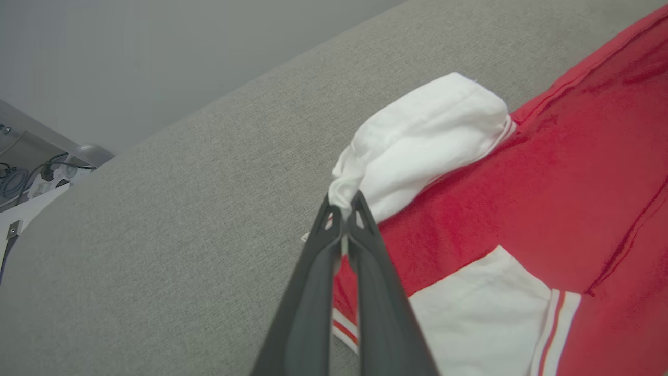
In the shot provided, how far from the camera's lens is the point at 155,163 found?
0.938ft

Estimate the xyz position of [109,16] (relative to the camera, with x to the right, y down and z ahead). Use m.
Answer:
(-0.339, -0.245, 0.364)

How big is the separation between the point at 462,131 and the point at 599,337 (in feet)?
0.537

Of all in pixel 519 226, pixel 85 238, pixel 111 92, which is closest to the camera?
pixel 519 226

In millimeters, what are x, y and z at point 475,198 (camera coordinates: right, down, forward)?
(114, 16, 204)

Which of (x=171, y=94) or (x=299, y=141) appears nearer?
(x=299, y=141)

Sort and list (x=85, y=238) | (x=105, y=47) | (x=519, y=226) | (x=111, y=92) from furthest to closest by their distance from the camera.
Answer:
1. (x=111, y=92)
2. (x=105, y=47)
3. (x=85, y=238)
4. (x=519, y=226)

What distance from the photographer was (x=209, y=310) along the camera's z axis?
19.9 cm

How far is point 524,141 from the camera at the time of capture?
0.724 feet

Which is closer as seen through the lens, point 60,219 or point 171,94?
point 60,219

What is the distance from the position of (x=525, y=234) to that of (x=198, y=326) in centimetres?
26.1

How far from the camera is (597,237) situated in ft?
0.591

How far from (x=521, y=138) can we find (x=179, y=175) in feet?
1.093

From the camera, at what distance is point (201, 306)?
0.201m

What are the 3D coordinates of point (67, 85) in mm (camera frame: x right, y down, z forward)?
(-449, -157, 404)

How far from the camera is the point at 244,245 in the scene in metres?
0.217

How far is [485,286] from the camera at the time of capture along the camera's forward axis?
0.174 metres

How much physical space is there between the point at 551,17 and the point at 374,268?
404mm

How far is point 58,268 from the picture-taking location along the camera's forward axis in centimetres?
24.5

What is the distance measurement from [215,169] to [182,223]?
0.199ft

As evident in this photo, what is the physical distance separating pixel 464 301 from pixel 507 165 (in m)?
0.119

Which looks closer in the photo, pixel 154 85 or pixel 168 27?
pixel 168 27

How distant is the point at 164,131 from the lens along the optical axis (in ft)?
1.053
